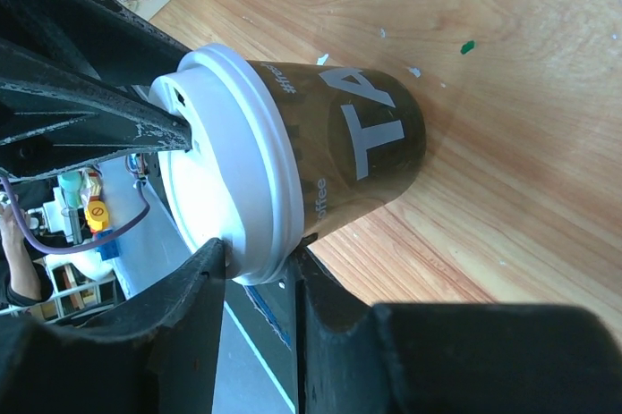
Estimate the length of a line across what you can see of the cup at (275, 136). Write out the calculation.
True size ≈ 7.7 cm
Opposite edges: (212, 44), (338, 227)
Size in pixels = √((338 - 212)² + (227 - 44)²) = 222 px
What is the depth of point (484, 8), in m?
0.143
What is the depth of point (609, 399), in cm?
3.0
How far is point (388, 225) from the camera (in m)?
0.206
